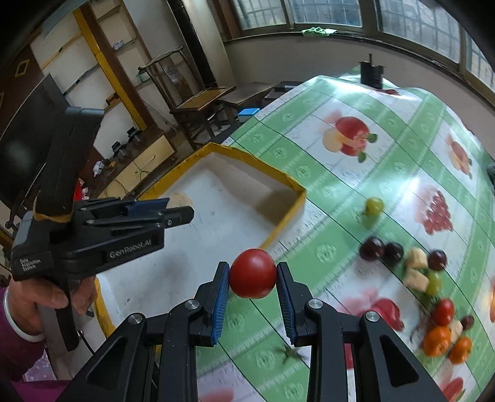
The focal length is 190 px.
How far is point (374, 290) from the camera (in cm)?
16.3
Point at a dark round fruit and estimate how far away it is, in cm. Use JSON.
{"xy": [372, 250], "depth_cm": 16.7}
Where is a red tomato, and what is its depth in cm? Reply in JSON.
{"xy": [253, 271], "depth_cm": 10.7}
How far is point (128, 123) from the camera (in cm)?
142.2
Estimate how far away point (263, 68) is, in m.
1.27
